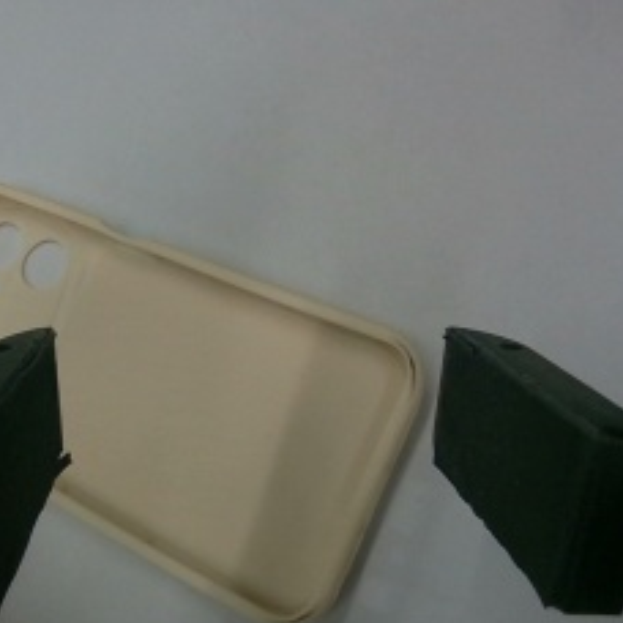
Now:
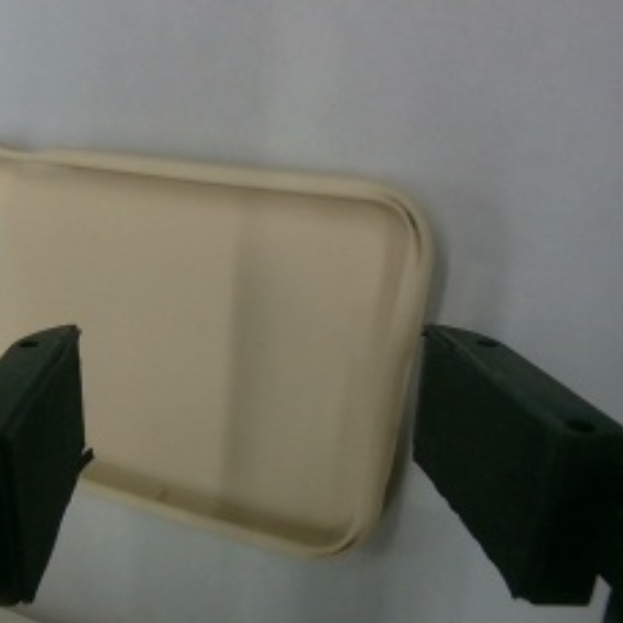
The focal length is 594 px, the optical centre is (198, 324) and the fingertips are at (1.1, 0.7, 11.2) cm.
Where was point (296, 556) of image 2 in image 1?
[255, 619]
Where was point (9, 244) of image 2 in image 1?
[83, 303]
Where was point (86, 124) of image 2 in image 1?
[177, 231]
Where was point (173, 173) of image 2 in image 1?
[236, 282]
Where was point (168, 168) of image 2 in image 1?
[233, 277]
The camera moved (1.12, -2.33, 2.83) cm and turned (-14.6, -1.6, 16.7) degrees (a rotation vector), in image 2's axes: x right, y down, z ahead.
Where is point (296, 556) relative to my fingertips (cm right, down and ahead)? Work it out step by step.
In image 1: (255, 619)
Lens distortion: small
Corrected for the turn = (255, 619) rotated by (14.6, 1.6, -16.7) degrees = (322, 423)
Parallax in y = 423 - 556 = -133 px
Pixels from centre = 423 - 324 = 99 px
Depth = (focal length * move down - pixels from centre * move ahead) / parallax = (594 * (-2.33) - 99 * 2.83) / (-133) = (-1384.02 - 280.17) / (-133) = -1664.19 / (-133) = 12.5 cm
Right of the camera = (x - centre x) * depth / focal length = (296 - 198) * 12.5 / 594 = 2.1 cm
Down from the camera = (y - centre y) * depth / focal length = (556 - 324) * 12.5 / 594 = 4.9 cm
Offset = (right, down, depth) - fingertips = (2.1, 4.9, 12.5) - (1.1, 0.7, 11.2) = (1.0, 4.2, 1.3) cm
Between the fingers? no
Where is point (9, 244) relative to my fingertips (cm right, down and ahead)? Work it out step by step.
In image 1: (83, 303)
Lens distortion: small
Corrected for the turn = (83, 303) rotated by (14.6, 1.6, -16.7) degrees = (73, 183)
Parallax in x = 73 - 9 = 64 px
Pixels from centre = 73 - 198 = -125 px
Depth = (focal length * move right - pixels from centre * move ahead) / parallax = (594 * 1.12 - (-125) * 2.83) / 64 = (665.28 - (-353.75)) / 64 = 1019.03 / 64 = 15.9 cm
Right of the camera = (x - centre x) * depth / focal length = (9 - 198) * 15.9 / 594 = -5.1 cm
Down from the camera = (y - centre y) * depth / focal length = (244 - 324) * 15.9 / 594 = -2.1 cm
Offset = (right, down, depth) - fingertips = (-5.1, -2.1, 15.9) - (1.1, 0.7, 11.2) = (-6.2, -2.8, 4.7) cm
Between the fingers? no
